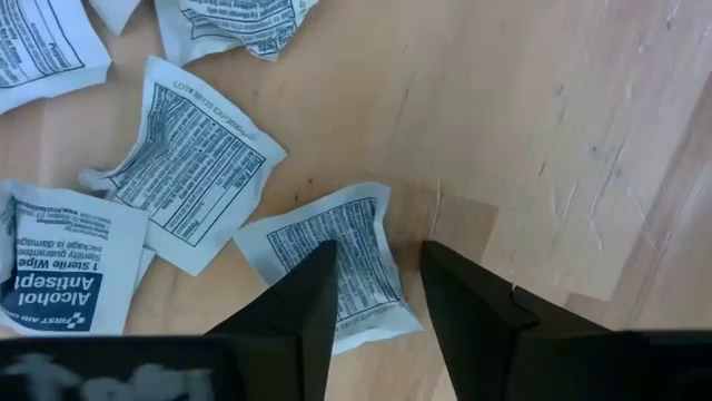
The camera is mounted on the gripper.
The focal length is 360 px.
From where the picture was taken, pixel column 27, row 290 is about 0.098m away.
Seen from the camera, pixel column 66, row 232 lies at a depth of 0.099m.
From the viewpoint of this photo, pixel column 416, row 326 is 0.114m away.
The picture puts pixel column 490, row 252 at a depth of 0.109m.
